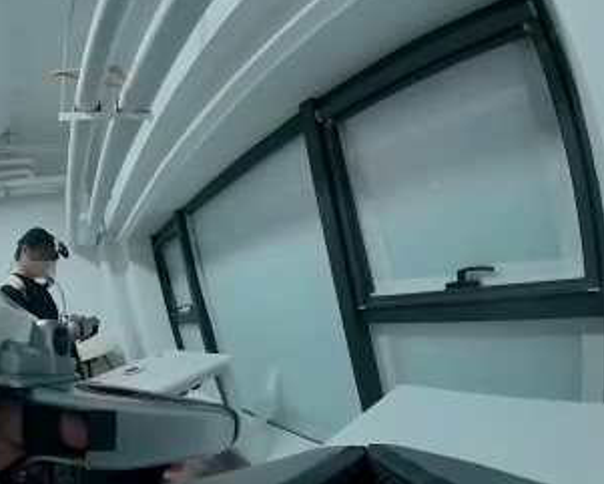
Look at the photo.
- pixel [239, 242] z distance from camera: 68.7 inches.
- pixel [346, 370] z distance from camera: 47.9 inches.
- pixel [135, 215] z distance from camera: 95.2 inches.
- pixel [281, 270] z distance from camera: 57.7 inches.
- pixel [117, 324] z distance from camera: 122.2 inches.
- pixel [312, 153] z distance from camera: 43.8 inches.
